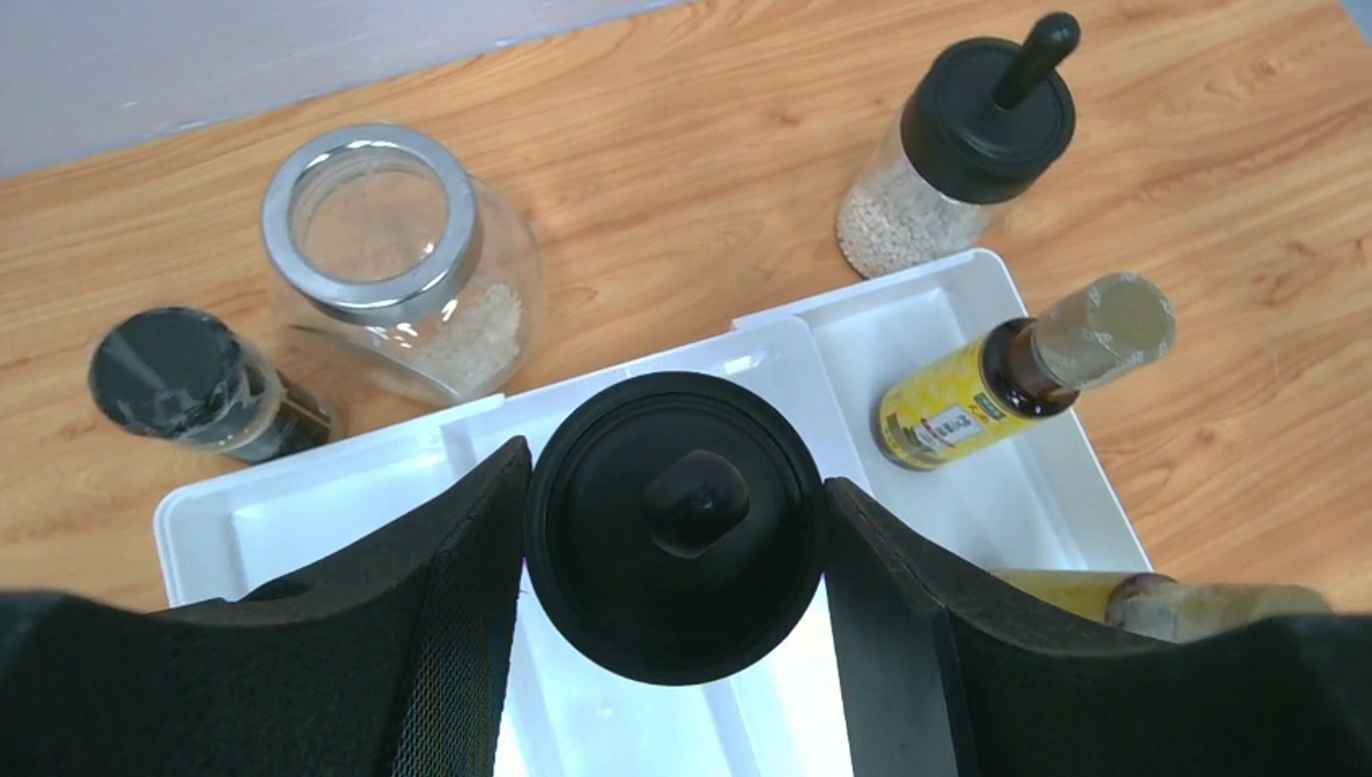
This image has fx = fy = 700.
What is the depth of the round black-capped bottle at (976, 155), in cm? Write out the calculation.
Real size: about 5.7 cm
Endpoints: (914, 94), (1017, 195)
Apparent size = sqrt((1017 - 914)^2 + (195 - 94)^2) = 144 px
Depth = focal length * real size / apparent size = 700 * 5.7 / 144 = 27.7 cm
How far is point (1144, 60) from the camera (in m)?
0.424
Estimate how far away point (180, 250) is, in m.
0.323
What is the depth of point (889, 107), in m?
0.392
